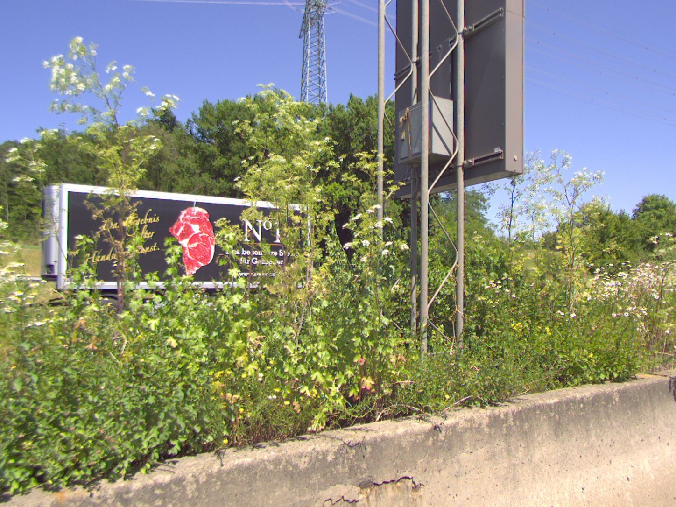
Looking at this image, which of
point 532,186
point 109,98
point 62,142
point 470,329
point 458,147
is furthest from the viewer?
point 532,186

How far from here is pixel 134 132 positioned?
2.49 metres

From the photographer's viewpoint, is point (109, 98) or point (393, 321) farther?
point (393, 321)

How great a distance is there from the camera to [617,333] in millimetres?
3107

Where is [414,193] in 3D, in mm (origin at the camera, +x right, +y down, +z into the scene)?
(538, -401, 3234)

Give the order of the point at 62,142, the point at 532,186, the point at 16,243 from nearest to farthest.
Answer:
1. the point at 62,142
2. the point at 16,243
3. the point at 532,186

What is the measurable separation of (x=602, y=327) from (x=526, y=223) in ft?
2.87

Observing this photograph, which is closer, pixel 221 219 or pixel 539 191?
pixel 221 219

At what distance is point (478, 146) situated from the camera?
328cm

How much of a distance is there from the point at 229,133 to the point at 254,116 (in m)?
0.16

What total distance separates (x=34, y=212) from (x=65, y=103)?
512 millimetres

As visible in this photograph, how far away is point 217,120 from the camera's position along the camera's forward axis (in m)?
2.40

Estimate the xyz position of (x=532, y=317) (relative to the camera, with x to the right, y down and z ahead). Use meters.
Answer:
(1.52, 0.48, 3.59)

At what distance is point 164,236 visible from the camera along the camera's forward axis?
2254 millimetres

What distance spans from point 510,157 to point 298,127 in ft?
4.80

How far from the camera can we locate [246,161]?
2503mm

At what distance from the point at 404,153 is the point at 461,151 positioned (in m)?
0.42

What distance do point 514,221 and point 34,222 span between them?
3.05 metres

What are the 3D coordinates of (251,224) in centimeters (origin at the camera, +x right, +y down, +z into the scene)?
(-40, -13, 213)

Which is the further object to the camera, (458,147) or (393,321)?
(393,321)

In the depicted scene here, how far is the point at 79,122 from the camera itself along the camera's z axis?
204 cm

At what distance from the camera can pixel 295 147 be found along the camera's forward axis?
9.21 feet

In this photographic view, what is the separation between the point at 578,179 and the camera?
385cm
